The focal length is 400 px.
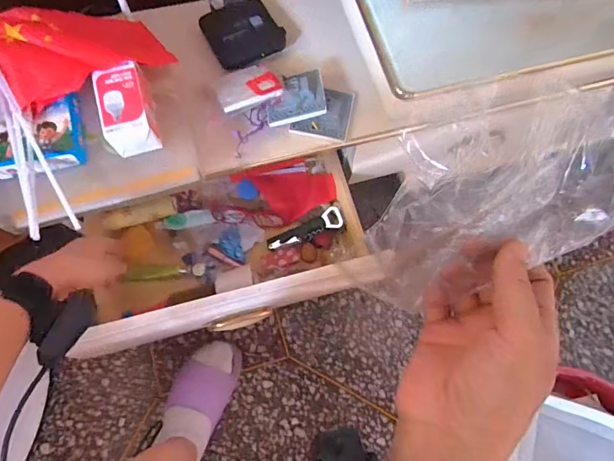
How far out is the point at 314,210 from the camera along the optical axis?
2.255ft

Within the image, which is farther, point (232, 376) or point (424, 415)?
point (232, 376)

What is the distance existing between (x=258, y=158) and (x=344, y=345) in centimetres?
42.7

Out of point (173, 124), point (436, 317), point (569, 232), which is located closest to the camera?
point (569, 232)

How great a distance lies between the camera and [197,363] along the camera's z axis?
73.5cm

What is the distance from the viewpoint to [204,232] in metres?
0.70

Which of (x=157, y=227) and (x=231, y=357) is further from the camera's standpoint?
(x=231, y=357)

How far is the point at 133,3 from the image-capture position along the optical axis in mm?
693

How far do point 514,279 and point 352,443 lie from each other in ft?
0.43

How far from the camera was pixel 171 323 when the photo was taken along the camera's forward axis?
564 mm

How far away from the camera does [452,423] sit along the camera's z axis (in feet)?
0.67

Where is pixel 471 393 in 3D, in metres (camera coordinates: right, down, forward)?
(0.083, 0.082, 0.201)

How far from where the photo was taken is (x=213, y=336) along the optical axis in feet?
2.65

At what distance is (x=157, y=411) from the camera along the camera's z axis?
74.5 centimetres

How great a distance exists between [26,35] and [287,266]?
46.6 centimetres

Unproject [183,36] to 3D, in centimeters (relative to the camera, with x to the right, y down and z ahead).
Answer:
(-19.0, -29.8, 61.1)

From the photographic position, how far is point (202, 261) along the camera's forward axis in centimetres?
68.3

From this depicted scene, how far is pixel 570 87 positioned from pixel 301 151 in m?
0.41

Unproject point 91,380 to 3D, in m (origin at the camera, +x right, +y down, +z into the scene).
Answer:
(-0.414, 0.287, 0.765)

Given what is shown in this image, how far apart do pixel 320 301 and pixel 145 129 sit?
0.50m

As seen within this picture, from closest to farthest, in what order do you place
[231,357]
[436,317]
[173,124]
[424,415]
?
1. [424,415]
2. [436,317]
3. [173,124]
4. [231,357]

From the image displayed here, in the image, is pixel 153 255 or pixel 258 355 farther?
pixel 258 355

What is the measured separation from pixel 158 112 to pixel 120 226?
24.0cm
